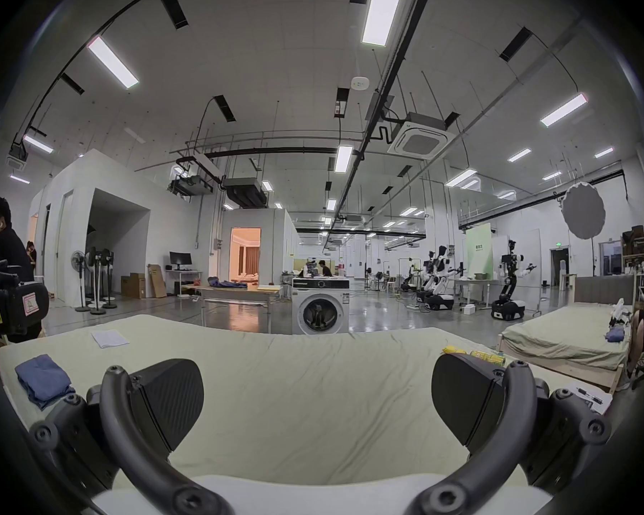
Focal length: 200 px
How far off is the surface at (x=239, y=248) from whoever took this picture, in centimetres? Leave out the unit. 719.4
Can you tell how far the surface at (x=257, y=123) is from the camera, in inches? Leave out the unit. 204.0
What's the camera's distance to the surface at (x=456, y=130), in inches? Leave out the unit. 185.8
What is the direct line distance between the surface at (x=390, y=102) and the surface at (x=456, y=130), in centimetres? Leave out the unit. 255.1
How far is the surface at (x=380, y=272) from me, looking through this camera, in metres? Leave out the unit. 7.966
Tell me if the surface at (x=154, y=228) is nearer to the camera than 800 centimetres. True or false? true
